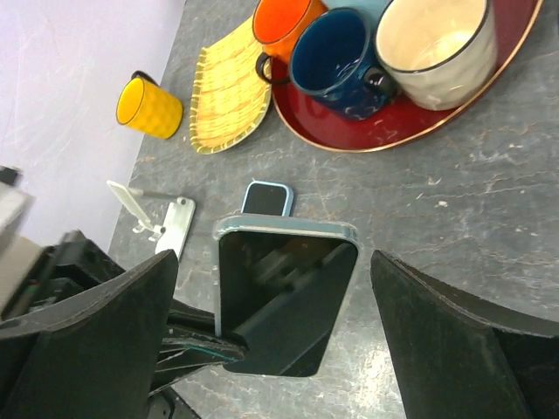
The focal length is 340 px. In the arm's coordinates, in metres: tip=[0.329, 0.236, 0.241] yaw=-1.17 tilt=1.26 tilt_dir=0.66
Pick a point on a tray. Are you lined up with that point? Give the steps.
Tray: at (403, 122)
Going straight down, the gripper lands at: (316, 267)
Offset right in the image ≈ 0.006 m
Offset up in the image ≈ 0.170 m
Image right, in the arm's axes = (cos(yaw), sin(yaw)) = (cos(-1.17), sin(-1.17)) = (0.390, -0.921)
Image up, in the arm's axes = (-sin(yaw), cos(yaw)) = (0.921, 0.390)
Move = offset right · image right + offset up · image up = 0.006 · (0.390, -0.921) + 0.170 · (0.921, 0.390) = (0.159, 0.061) m
Goal = tip + move = (0.329, 0.236) + (0.159, 0.061) = (0.488, 0.297) m
Length of the move = √(0.159² + 0.061²) = 0.170 m
Lined up (within 0.02 m)? 0.170 ≥ 0.02, so no
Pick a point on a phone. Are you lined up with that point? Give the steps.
Phone: at (266, 198)
Going straight down, the gripper lands at: (316, 267)
Offset right in the image ≈ -0.175 m
Offset up in the image ≈ 0.124 m
Image right, in the arm's axes = (cos(yaw), sin(yaw)) = (cos(-1.17), sin(-1.17)) = (0.390, -0.921)
Image up, in the arm's axes = (-sin(yaw), cos(yaw)) = (0.921, 0.390)
Move = offset right · image right + offset up · image up = -0.175 · (0.390, -0.921) + 0.124 · (0.921, 0.390) = (0.046, 0.210) m
Goal = tip + move = (0.329, 0.236) + (0.046, 0.210) = (0.375, 0.446) m
Length of the move = √(0.046² + 0.210²) = 0.215 m
Lined up (within 0.02 m)? 0.215 ≥ 0.02, so no
